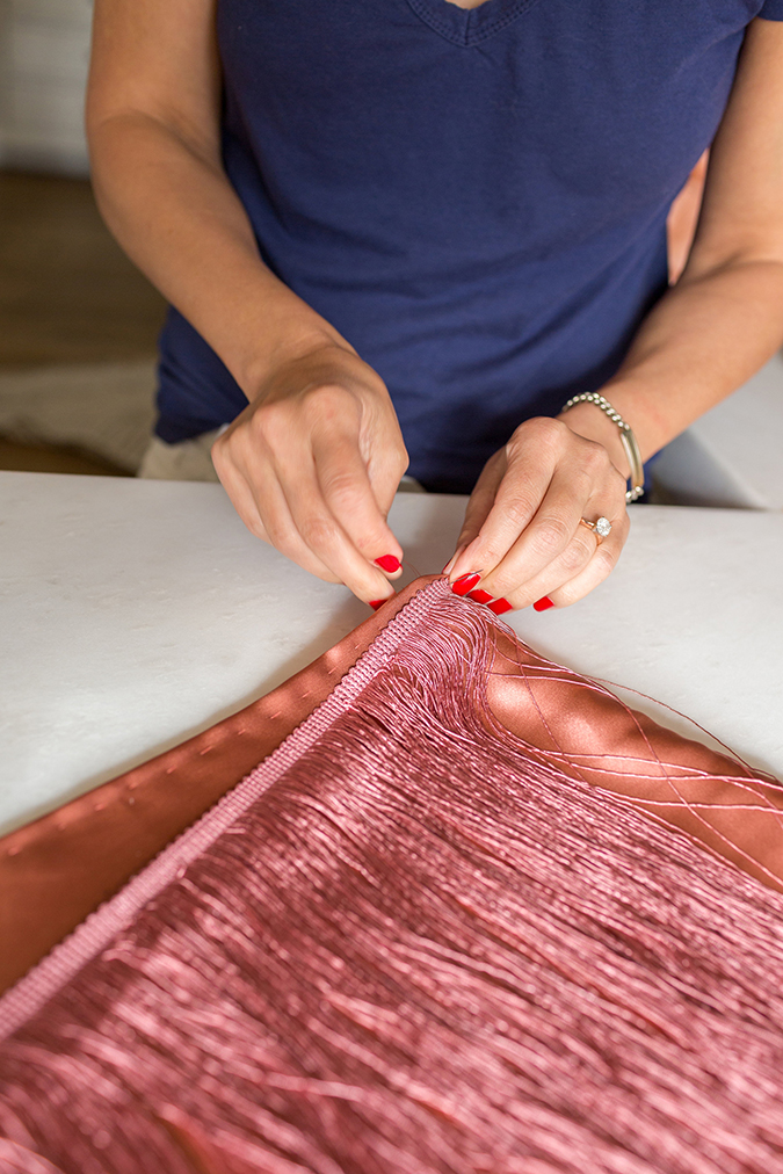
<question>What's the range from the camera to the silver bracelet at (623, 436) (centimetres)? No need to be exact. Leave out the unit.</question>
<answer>56</answer>
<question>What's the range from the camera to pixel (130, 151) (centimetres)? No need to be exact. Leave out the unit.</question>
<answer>59</answer>
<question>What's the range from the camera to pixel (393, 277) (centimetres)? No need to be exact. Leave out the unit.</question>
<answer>62</answer>
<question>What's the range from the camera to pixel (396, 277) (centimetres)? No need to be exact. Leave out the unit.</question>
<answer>62</answer>
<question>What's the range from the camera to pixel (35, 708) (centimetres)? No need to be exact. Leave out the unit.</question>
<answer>42</answer>
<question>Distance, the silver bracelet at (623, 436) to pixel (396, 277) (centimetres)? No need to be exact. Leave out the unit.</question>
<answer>16</answer>
